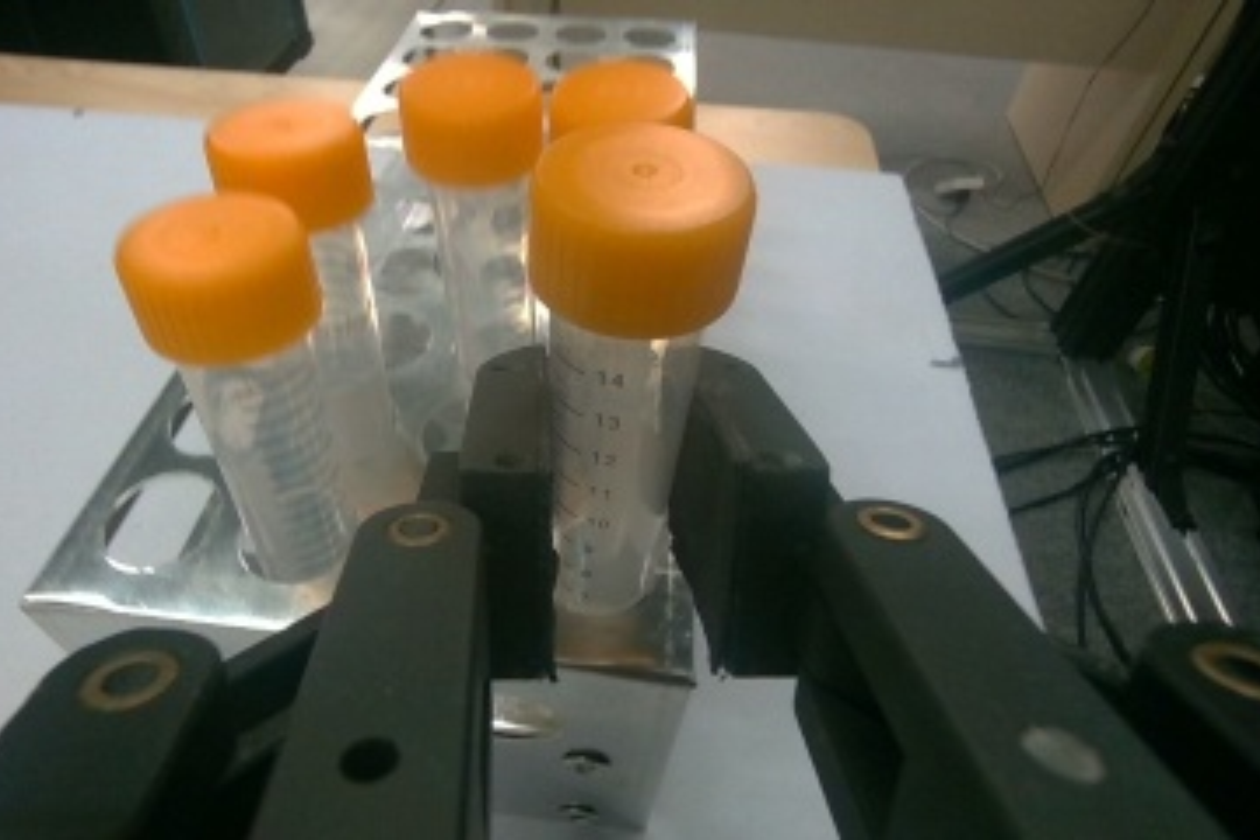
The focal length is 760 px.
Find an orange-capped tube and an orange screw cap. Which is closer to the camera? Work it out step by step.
Orange-capped tube: pixel (656, 243), depth ≈ 6.0 cm
Orange screw cap: pixel (285, 145), depth ≈ 9.7 cm
Comparison: 6.0 < 9.7
Answer: orange-capped tube
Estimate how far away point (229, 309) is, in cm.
8.2
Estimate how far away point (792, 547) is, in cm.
7.8
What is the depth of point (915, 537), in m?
0.07
